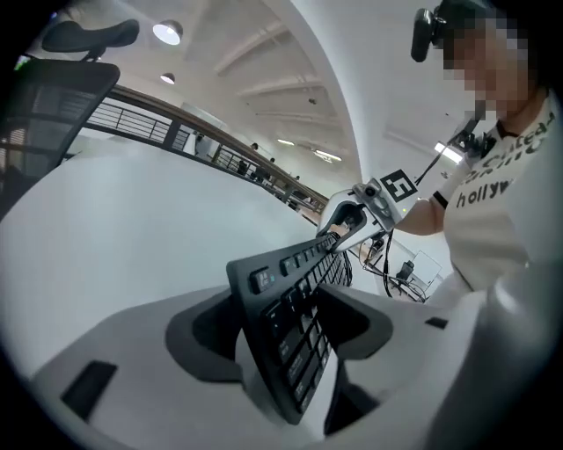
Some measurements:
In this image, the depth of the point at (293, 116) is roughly 13.7 feet.
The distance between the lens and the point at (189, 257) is 0.5 feet.
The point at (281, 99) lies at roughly 11.5 feet from the camera.
